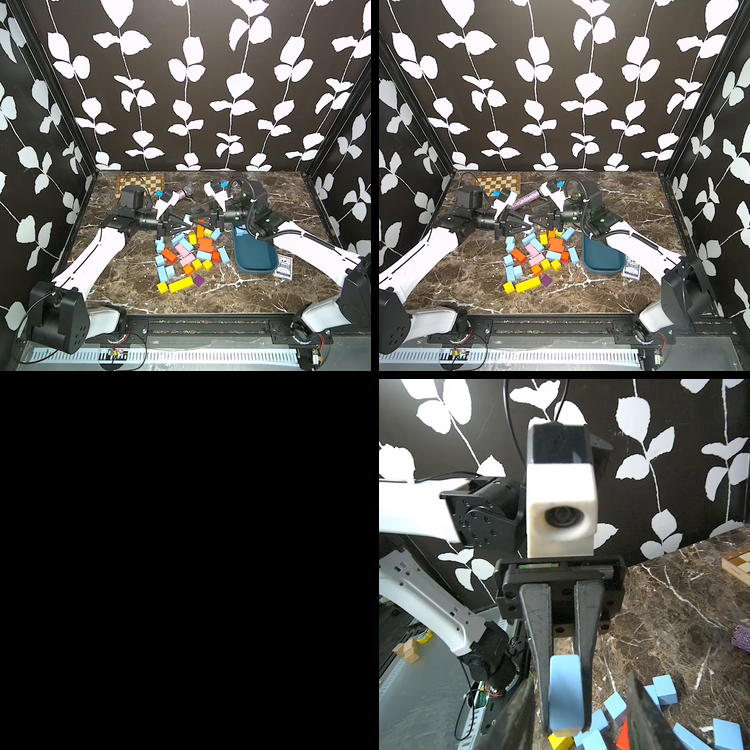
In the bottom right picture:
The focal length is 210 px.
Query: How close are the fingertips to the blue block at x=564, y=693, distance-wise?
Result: I estimate 1.5 centimetres.
